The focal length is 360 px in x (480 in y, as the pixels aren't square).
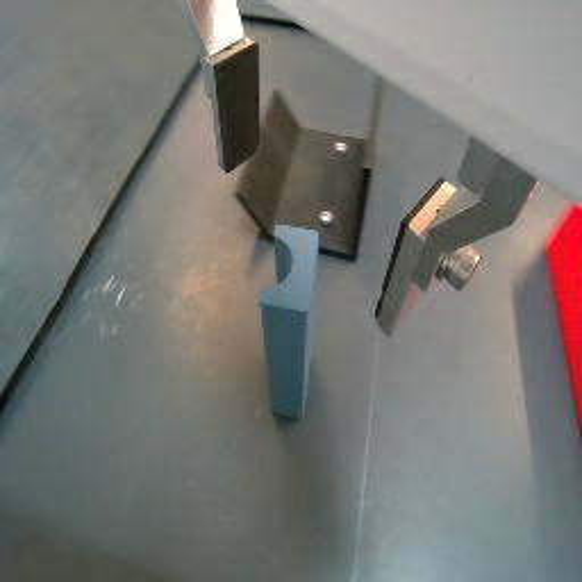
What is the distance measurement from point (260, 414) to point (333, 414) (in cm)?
5.0

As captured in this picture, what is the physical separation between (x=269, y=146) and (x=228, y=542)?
0.25 m

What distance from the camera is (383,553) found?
208mm

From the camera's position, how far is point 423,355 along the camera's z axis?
265 millimetres

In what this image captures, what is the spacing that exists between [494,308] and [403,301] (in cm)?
20.9

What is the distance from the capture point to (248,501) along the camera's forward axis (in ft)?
0.73

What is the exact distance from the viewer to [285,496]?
0.731 ft

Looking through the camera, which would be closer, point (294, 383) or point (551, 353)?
point (294, 383)

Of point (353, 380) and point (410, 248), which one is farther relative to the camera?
point (353, 380)

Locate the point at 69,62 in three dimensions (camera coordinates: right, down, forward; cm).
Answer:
(-19.9, -16.0, 32.6)

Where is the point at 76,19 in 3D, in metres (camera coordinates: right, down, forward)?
(-0.200, -0.198, 0.339)

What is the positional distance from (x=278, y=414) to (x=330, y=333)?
0.06 meters

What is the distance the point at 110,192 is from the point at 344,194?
21.6cm

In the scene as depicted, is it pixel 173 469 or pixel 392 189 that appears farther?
pixel 392 189

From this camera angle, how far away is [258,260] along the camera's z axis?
0.31 metres

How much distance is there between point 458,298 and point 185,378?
21.9 cm

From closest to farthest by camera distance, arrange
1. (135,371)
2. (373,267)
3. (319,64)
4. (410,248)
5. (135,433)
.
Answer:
(410,248)
(135,433)
(135,371)
(373,267)
(319,64)

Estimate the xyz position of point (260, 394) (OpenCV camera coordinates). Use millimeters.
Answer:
(-17, 54, 254)

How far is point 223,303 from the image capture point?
28.8cm

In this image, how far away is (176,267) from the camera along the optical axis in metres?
0.31

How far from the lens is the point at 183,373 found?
261mm

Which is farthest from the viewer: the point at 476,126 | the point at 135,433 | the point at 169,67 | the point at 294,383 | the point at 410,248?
the point at 169,67

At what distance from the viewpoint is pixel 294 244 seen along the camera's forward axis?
0.18 metres
